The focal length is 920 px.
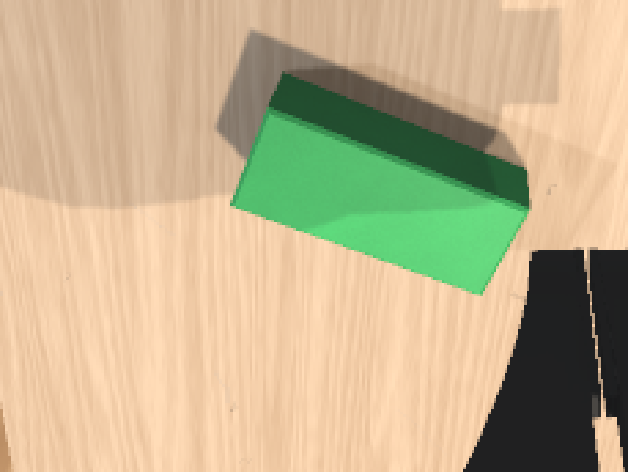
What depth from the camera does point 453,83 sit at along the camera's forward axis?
215 mm

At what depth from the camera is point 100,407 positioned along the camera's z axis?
0.950 feet

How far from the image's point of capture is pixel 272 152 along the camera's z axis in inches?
8.22

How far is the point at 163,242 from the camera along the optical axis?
253mm

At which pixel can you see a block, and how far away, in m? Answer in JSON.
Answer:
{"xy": [382, 185], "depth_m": 0.209}

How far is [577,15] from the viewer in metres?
0.200

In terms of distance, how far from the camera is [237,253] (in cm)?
25.2

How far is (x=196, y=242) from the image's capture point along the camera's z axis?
252mm

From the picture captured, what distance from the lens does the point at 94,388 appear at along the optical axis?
285mm
